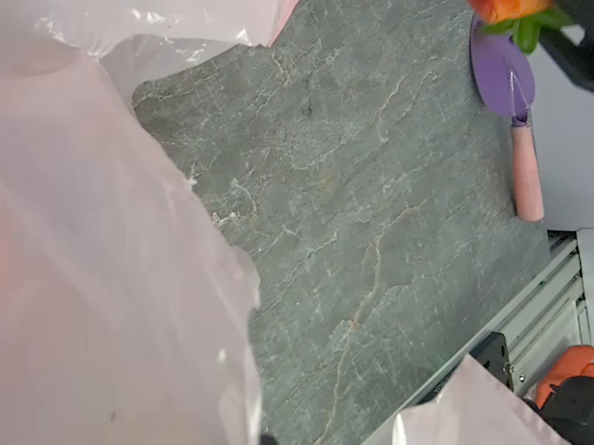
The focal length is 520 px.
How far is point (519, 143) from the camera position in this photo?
0.572 m

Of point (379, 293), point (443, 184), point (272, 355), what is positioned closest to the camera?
point (272, 355)

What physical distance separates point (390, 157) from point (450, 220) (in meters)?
0.103

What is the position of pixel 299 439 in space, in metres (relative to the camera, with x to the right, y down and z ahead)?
(-0.001, 0.140, 0.380)

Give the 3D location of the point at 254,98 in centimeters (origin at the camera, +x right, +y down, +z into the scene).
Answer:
(-2.9, -7.7, 33.9)

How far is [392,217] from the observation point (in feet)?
1.468

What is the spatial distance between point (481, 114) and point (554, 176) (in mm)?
194

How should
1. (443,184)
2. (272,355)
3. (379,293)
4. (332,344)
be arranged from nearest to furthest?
(272,355), (332,344), (379,293), (443,184)

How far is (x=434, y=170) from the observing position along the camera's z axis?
0.489 meters

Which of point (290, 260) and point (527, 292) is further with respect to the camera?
point (527, 292)

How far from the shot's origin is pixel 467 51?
0.526 metres

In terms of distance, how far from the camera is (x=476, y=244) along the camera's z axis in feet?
1.782

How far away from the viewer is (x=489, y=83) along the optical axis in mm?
532

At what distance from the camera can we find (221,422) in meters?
0.091

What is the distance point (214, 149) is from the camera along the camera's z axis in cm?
31.8

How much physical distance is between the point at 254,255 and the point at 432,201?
20.9cm

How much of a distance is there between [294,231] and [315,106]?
0.284 ft

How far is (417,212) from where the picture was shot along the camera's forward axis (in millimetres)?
472

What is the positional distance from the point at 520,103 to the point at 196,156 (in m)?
0.389

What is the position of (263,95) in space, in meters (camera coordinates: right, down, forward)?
(-0.023, -0.080, 0.344)

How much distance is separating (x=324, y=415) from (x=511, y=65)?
0.373 metres

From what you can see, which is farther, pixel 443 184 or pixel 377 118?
pixel 443 184

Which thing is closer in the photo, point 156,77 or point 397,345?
point 156,77
